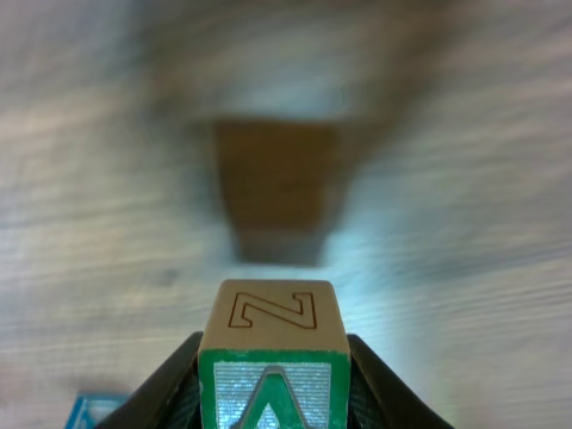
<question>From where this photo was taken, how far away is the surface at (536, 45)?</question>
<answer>2.8 in from the camera.</answer>
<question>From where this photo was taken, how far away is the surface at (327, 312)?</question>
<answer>3.4 in from the camera.</answer>
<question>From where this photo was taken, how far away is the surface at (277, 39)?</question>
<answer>2.8 in from the camera.</answer>
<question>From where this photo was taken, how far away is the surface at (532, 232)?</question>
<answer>4.1 in from the camera.</answer>
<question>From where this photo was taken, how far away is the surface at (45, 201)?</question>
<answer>4.0 in from the camera.</answer>
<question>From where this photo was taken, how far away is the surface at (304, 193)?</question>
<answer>3.8 in from the camera.</answer>
